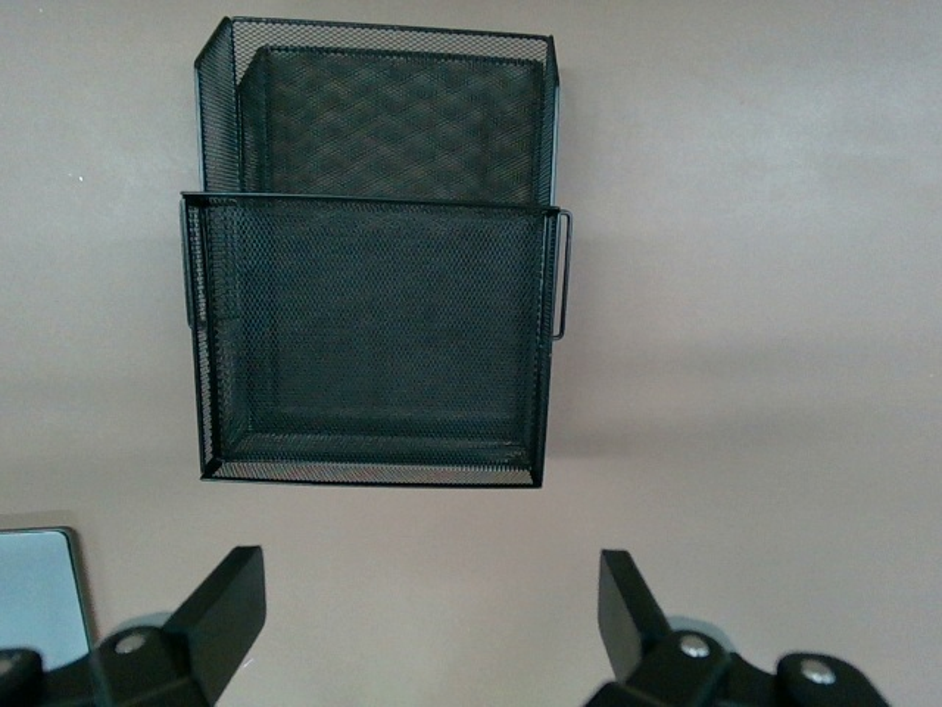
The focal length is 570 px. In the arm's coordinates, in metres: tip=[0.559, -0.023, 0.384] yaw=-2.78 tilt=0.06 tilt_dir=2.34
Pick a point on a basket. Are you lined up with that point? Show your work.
Basket: pixel (374, 231)
Where the gripper would land: (450, 352)
Error right in the image ≈ -0.067 m
Error up in the image ≈ 0.112 m
Image right, in the arm's axes = (cos(yaw), sin(yaw)) = (cos(-2.78), sin(-2.78)) = (-0.935, -0.354)
Image up, in the arm's axes = (-sin(yaw), cos(yaw)) = (0.354, -0.935)
Move = error right * image right + error up * image up = -0.067 * (-0.935, -0.354) + 0.112 * (0.354, -0.935) = (0.102, -0.081) m
Goal = tip + move = (0.559, -0.023) + (0.102, -0.081) = (0.661, -0.104) m
Length of the move = sqrt(0.102^2 + (-0.081)^2) = 0.130 m
Lined up (within 0.02 m)? 0.130 >= 0.02, so no
